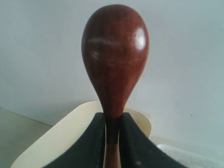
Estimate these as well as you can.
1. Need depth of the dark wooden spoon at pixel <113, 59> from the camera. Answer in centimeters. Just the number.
9
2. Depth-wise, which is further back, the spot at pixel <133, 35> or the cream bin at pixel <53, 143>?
cream bin at pixel <53, 143>
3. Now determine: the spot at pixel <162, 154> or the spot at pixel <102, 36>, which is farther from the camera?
spot at pixel <102, 36>
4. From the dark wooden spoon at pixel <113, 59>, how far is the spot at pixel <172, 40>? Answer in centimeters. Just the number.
23
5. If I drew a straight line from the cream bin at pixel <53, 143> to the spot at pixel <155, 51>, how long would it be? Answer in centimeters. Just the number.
27
